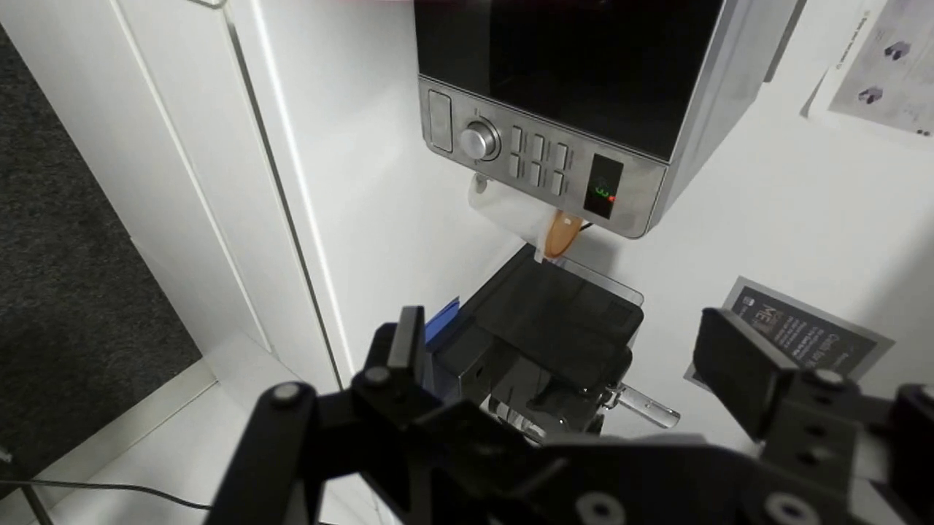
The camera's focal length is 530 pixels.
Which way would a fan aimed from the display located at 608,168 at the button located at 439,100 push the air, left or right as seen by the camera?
left
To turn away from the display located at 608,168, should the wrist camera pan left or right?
left
